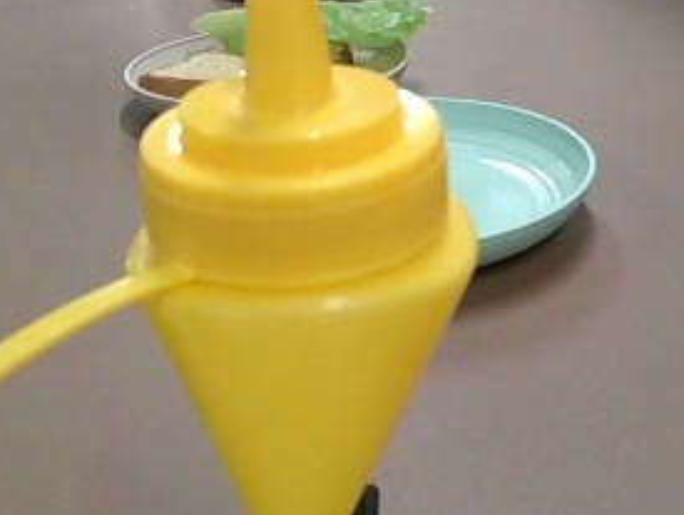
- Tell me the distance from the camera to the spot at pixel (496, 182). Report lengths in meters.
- 0.498 metres
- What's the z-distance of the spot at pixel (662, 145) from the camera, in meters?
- 0.550 metres
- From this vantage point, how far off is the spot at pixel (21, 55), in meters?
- 0.818 metres
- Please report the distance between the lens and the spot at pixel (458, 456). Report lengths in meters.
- 0.320 metres
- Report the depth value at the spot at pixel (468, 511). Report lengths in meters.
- 0.298 metres
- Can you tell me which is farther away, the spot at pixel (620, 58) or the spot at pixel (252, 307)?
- the spot at pixel (620, 58)
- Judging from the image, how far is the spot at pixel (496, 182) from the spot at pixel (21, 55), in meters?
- 0.493 metres
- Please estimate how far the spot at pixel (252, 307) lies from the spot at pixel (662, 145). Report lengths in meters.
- 0.493 metres
